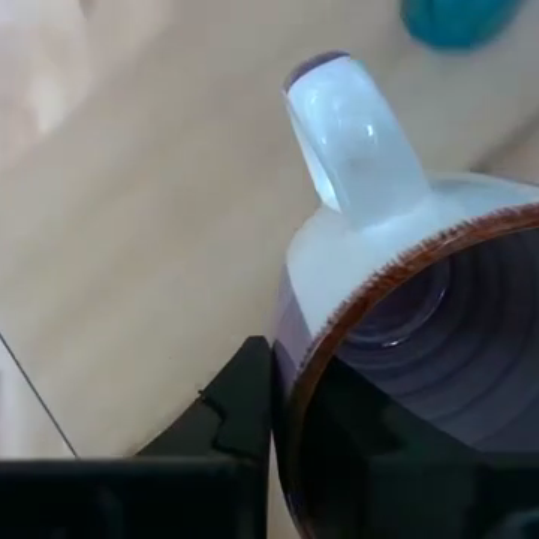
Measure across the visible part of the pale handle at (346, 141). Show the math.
Actual span ≈ 2.0 cm
Edge pixels: (306, 162), (394, 118)
Span in pixels = sqrt((394 - 306)^2 + (162 - 118)^2) = 98 px
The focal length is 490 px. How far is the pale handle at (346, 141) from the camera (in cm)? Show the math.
Depth = focal length * actual span / span in pixels = 490 * 2.0 / 98 = 10.0 cm
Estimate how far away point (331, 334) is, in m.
0.081
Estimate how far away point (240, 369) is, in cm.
8.6
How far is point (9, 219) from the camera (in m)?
0.324
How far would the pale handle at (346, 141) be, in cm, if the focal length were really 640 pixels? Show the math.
Depth = focal length * actual span / span in pixels = 640 * 2.0 / 98 = 13.1 cm
